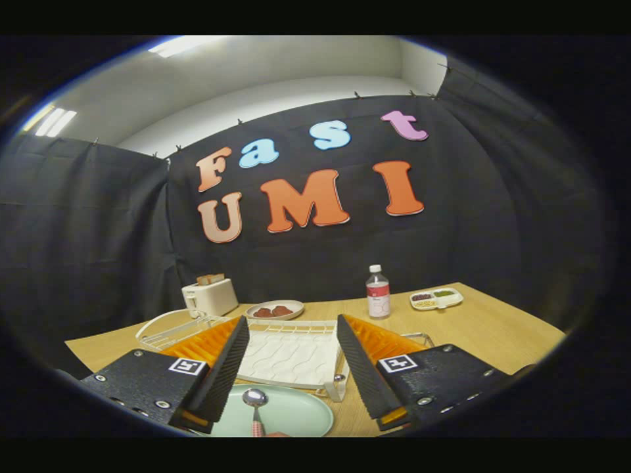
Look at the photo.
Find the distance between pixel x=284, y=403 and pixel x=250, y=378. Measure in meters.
0.09

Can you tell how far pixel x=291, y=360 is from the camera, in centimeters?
35

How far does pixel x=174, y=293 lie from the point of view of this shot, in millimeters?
916

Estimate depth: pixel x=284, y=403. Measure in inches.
8

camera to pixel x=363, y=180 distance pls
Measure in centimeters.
79

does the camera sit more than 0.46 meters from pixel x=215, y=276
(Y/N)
Y

